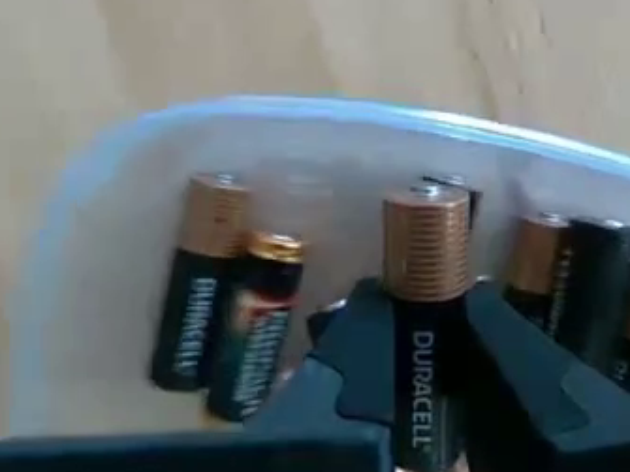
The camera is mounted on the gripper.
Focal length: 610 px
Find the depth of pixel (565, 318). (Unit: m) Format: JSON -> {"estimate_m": 0.126}
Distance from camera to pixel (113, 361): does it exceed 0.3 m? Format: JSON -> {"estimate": false}
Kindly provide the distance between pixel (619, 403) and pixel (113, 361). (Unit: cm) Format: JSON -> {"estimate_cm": 12.6}
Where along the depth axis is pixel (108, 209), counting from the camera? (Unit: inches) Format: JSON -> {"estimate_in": 5.9}
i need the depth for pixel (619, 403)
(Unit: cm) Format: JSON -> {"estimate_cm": 6.2}
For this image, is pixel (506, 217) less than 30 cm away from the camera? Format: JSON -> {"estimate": true}
